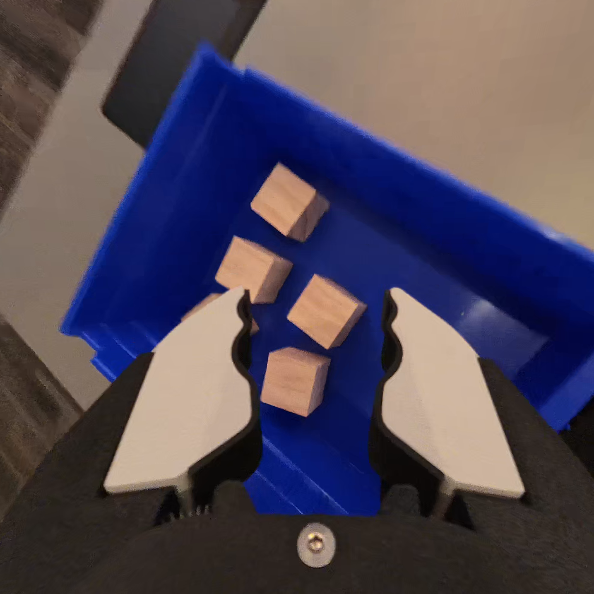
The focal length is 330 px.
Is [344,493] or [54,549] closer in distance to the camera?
[54,549]

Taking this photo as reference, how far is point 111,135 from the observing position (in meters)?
0.373

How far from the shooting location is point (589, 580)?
0.146 feet

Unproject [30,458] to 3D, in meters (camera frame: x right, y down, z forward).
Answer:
(-1.179, 0.731, 1.559)

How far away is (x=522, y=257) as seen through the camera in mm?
170

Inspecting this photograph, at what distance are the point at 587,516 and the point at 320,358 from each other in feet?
0.712

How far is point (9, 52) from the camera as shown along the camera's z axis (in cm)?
163.0

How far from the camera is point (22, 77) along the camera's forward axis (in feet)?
5.220

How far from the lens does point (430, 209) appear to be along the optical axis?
0.194 m

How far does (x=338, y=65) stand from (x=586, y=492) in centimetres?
32.0

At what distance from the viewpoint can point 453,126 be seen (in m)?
0.246

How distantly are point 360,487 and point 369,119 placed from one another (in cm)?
29.2

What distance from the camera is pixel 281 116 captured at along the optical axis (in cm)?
21.8

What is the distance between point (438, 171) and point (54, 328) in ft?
1.410

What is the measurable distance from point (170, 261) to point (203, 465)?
0.241 m

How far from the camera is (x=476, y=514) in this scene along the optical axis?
5.4 cm

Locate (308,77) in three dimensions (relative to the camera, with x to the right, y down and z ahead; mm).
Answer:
(12, -185, 291)

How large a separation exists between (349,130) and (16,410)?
2.015 metres

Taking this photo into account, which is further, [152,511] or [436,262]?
[436,262]

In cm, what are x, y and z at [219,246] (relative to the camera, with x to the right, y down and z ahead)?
(-6.9, -4.5, 31.4)
